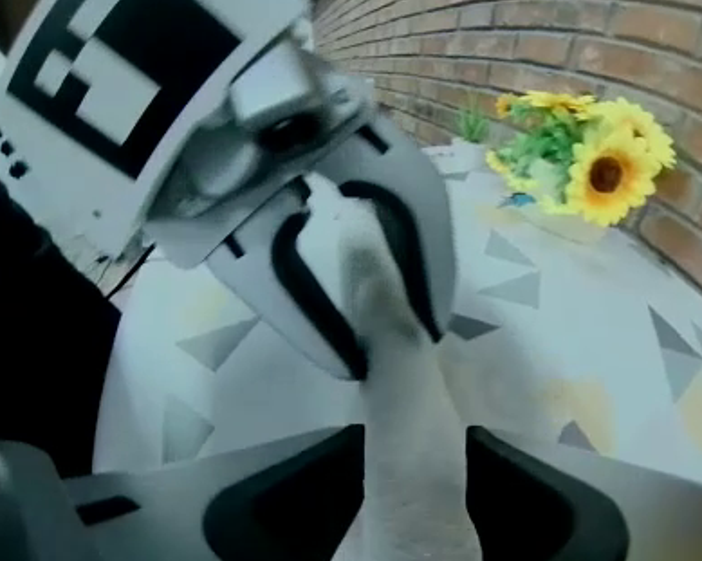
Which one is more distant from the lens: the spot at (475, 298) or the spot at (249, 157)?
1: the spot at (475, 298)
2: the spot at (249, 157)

1

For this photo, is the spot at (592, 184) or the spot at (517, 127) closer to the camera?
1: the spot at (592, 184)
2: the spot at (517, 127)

1

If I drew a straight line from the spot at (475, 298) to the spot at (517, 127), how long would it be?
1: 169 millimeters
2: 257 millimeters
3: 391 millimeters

3

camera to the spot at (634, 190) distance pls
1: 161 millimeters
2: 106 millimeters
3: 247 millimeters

1

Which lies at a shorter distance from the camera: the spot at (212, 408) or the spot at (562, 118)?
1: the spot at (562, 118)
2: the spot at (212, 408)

2

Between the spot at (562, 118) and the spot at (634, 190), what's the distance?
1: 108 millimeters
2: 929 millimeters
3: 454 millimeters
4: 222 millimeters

1

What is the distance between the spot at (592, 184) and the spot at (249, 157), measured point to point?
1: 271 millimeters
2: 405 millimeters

1

